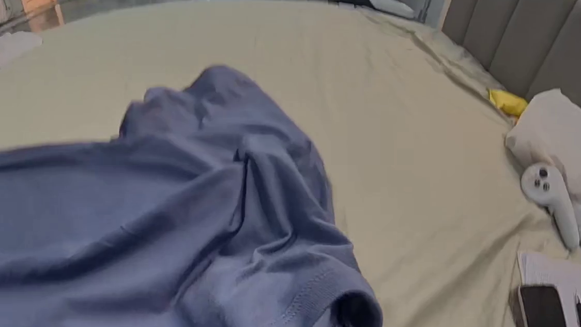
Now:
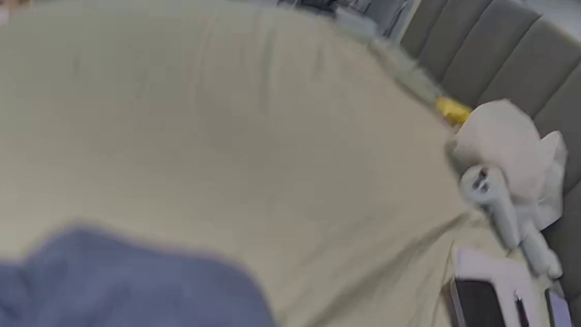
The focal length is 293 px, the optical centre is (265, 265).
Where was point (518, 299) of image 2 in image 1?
[578, 301]
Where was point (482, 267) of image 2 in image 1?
[545, 271]
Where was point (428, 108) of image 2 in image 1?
[481, 101]
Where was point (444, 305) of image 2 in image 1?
[511, 313]
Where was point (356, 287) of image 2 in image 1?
[431, 301]
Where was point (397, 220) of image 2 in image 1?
[465, 228]
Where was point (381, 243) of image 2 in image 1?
[452, 254]
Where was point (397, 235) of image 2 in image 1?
[466, 244]
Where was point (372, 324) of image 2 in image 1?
out of view
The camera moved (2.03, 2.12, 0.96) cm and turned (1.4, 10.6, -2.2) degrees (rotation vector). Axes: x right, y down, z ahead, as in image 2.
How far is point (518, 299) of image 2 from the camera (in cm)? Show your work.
Same point in image 1: (578, 301)
Lens distortion: too large to triangulate
Estimated depth ~ 26.5 cm
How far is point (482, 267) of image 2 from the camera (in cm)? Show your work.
Same point in image 1: (545, 271)
Lens distortion: too large to triangulate
Estimated depth ~ 27.4 cm
